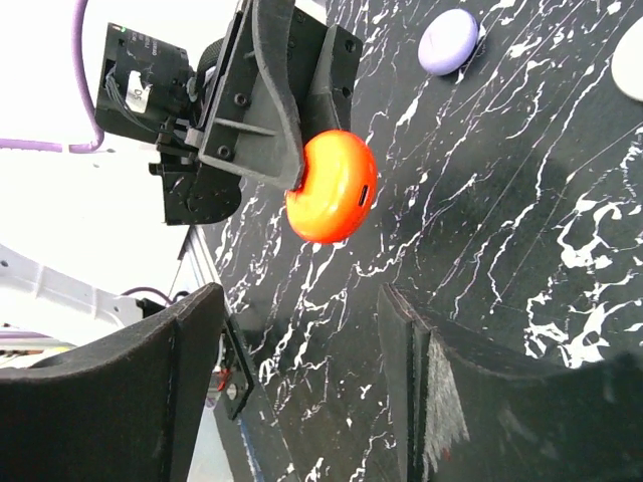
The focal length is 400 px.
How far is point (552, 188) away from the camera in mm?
239

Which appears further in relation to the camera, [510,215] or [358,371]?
[358,371]

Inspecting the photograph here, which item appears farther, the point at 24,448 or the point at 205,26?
the point at 205,26

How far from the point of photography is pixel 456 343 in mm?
85

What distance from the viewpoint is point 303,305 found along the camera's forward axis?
1.409 ft

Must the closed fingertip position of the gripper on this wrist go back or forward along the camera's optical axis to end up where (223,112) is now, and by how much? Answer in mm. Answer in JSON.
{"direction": "forward", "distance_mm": 65}

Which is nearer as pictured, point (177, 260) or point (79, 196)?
point (79, 196)

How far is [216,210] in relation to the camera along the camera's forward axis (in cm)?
34.0

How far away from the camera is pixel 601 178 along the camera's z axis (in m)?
0.218

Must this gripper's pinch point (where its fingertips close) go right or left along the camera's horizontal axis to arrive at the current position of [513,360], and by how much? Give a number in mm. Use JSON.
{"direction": "right", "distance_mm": 43}

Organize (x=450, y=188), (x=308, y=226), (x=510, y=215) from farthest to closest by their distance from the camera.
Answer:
(x=450, y=188), (x=510, y=215), (x=308, y=226)

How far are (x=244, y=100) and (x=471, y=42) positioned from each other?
0.188 meters

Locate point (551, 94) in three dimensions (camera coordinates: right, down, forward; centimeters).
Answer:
(14.6, -9.6, 24.9)

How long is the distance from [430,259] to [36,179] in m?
0.642

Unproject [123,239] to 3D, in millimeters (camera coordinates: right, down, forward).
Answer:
(-376, -10, 743)

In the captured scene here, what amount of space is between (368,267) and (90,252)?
601mm

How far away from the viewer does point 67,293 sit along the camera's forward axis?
423 mm

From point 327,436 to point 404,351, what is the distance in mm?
296

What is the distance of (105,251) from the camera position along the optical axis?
29.17 inches

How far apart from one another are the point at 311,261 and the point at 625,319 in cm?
28.7

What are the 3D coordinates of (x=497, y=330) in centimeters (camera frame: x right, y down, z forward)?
(11.2, 5.5, 25.1)

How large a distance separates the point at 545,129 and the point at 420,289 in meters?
0.139

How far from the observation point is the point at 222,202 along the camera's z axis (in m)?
0.339

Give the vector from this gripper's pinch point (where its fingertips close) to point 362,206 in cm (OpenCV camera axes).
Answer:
(2.4, -3.2, 0.8)

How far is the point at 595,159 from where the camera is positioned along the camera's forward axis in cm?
22.2

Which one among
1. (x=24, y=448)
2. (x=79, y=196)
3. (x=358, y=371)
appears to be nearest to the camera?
(x=24, y=448)

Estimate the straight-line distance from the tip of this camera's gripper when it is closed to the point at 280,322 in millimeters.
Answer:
324
